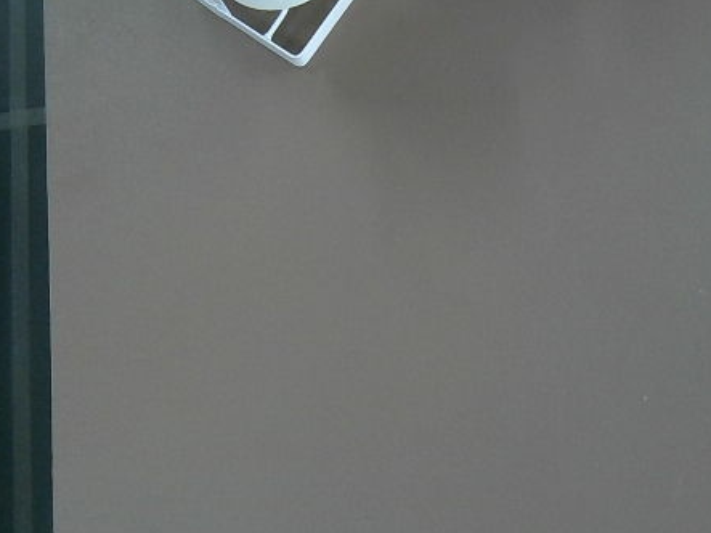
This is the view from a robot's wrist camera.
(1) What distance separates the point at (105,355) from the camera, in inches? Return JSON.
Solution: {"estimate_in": 17.6}
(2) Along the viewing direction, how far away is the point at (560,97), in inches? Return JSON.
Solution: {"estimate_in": 16.9}
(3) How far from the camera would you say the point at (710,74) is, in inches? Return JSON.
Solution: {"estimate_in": 16.6}
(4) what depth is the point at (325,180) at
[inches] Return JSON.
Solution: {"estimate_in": 17.4}
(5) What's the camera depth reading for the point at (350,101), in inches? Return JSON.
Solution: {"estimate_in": 17.6}
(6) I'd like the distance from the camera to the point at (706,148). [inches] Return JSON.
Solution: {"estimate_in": 16.4}
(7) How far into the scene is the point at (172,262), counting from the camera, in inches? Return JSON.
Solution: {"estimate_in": 17.6}
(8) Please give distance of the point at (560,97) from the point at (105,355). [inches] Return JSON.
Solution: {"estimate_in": 12.1}
